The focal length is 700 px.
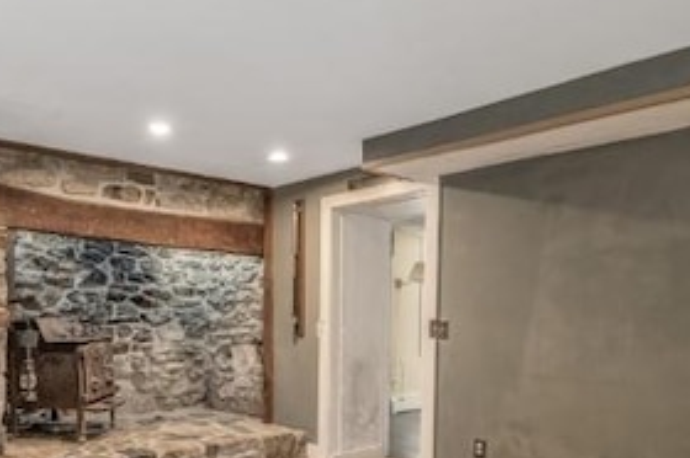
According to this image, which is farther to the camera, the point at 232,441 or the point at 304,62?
the point at 232,441

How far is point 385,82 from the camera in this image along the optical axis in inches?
133

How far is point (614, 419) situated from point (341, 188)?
237cm

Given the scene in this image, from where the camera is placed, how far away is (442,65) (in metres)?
3.19

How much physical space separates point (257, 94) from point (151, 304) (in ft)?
9.31

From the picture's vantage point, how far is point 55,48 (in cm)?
276

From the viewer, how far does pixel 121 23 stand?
2.58 meters

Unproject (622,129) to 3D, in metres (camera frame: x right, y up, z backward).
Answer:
(1.26, 0.43, -3.67)

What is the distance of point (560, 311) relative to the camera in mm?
3991

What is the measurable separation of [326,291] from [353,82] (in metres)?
2.12

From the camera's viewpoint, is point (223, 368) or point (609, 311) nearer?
point (609, 311)

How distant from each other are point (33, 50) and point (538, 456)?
3260mm

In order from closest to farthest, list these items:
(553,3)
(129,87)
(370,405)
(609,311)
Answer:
(553,3) → (129,87) → (609,311) → (370,405)

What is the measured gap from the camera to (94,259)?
5.32 metres

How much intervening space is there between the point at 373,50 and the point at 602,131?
4.37 ft

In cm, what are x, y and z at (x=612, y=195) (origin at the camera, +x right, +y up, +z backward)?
(131, 13, -390)

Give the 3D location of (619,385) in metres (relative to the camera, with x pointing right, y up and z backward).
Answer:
(1.35, -0.82, -3.74)

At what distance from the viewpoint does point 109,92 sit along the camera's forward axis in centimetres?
329

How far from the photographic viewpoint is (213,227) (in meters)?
5.20

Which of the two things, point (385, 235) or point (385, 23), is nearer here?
point (385, 23)

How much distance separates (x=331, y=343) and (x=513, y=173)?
173cm

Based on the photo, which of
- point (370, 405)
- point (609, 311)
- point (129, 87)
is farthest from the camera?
point (370, 405)

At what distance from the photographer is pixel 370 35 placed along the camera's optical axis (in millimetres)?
2844
